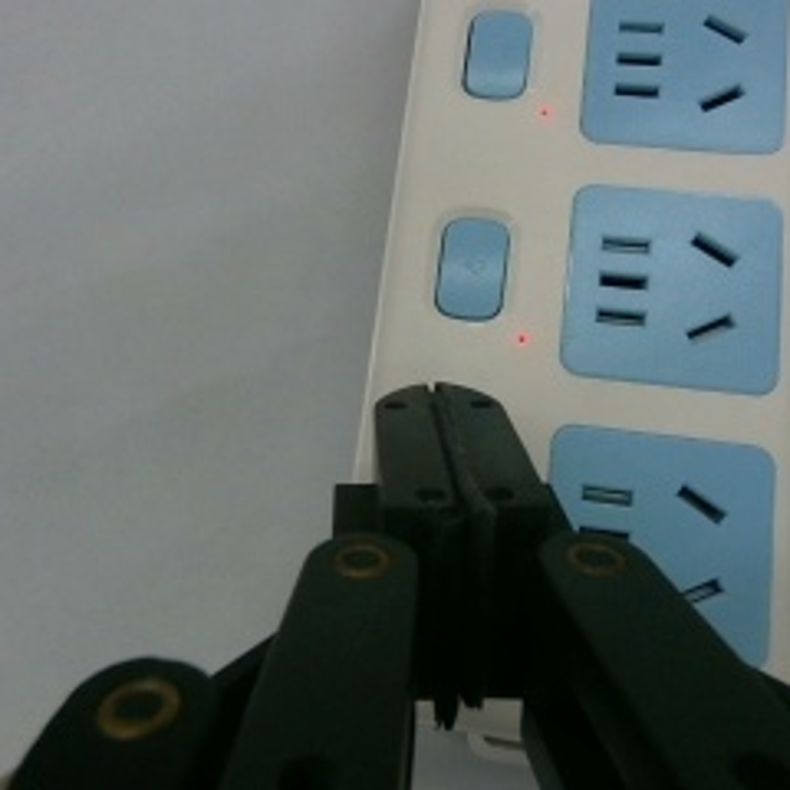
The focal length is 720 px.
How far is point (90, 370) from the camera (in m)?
0.159
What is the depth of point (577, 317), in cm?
11.9
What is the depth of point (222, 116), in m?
0.169
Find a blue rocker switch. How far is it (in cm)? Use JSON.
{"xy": [472, 268], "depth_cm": 12.3}
